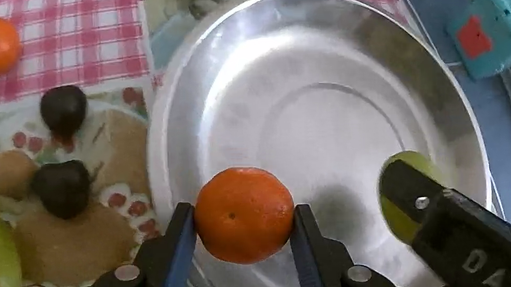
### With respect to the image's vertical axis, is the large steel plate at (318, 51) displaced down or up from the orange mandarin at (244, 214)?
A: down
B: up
B

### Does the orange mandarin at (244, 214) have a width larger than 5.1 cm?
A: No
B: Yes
A

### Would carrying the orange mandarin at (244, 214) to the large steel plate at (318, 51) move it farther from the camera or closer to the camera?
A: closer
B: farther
B

